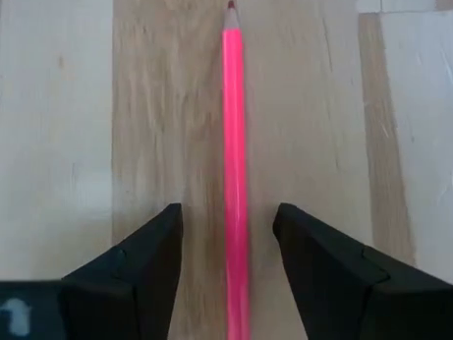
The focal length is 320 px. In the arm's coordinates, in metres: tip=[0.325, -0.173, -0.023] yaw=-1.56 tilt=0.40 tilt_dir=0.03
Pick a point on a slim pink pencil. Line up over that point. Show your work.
Slim pink pencil: at (236, 220)
Going straight down, the gripper lands at: (234, 222)
Offset right in the image ≈ -0.001 m
Offset up in the image ≈ 0.003 m
Image right, in the arm's axes = (cos(yaw), sin(yaw)) = (cos(-1.56), sin(-1.56)) = (0.011, -1.000)
Image up, in the arm's axes = (-sin(yaw), cos(yaw)) = (1.000, 0.011)
Move = offset right · image right + offset up · image up = -0.001 · (0.011, -1.000) + 0.003 · (1.000, 0.011) = (0.003, 0.001) m
Goal = tip + move = (0.325, -0.173) + (0.003, 0.001) = (0.328, -0.172) m
Distance to move = √(0.003² + 0.001²) = 0.003 m
Lined up already (within 0.02 m)? 0.003 < 0.02, so yes
